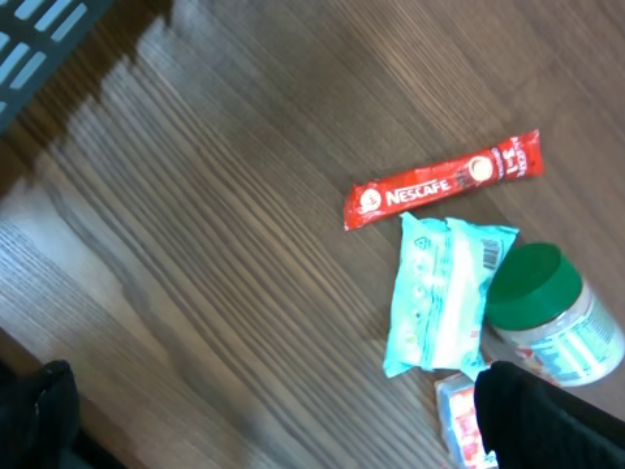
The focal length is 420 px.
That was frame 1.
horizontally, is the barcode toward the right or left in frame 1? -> right
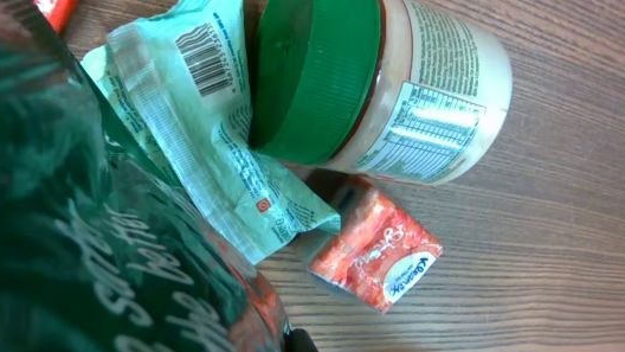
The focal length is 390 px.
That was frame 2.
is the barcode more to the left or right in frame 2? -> left
